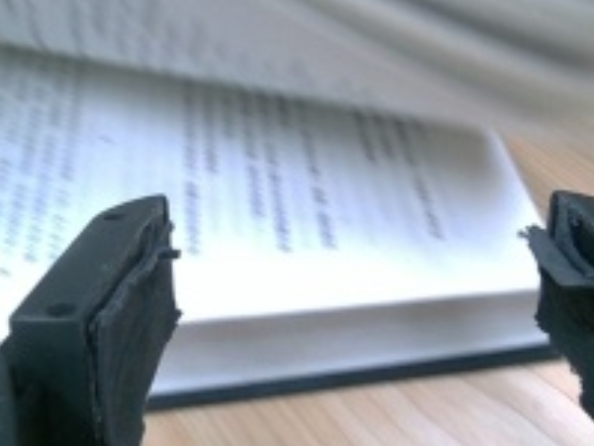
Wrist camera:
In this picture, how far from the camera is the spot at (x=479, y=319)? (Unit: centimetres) about 18.6 centimetres
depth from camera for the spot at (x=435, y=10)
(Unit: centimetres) about 14.1 centimetres
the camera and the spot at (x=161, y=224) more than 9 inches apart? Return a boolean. false
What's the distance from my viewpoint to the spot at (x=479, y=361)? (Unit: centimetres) about 18.7 centimetres
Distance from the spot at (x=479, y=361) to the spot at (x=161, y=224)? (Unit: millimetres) about 123 millimetres
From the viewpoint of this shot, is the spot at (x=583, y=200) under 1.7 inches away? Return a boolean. false
